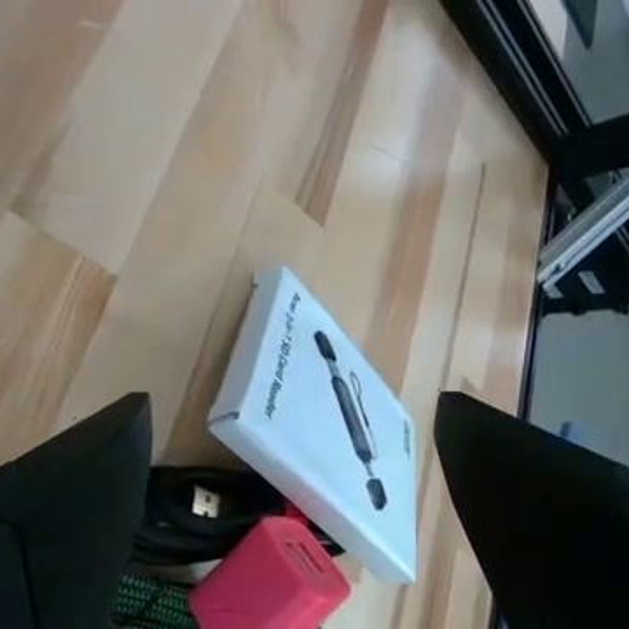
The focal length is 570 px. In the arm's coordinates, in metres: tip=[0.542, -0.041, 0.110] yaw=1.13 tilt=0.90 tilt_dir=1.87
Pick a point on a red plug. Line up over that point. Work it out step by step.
Red plug: at (276, 586)
Where the gripper would land: (61, 428)
Gap right in the image: about 0.050 m
Gap up in the image: about -0.047 m
Image right, in the arm's axes = (cos(yaw), sin(yaw)) = (cos(1.13), sin(1.13)) = (0.427, 0.904)
Image up, in the arm's axes = (-sin(yaw), cos(yaw)) = (-0.904, 0.427)
Move = gap right * image right + gap up * image up = 0.050 * (0.427, 0.904) + (-0.047) * (-0.904, 0.427) = (0.064, 0.025) m
Target = tip + move = (0.542, -0.041) + (0.064, 0.025) = (0.606, -0.016) m
Distance to move = sqrt(0.064^2 + 0.025^2) = 0.069 m
Already lined up (within 0.02 m)? 0.069 >= 0.02, so no
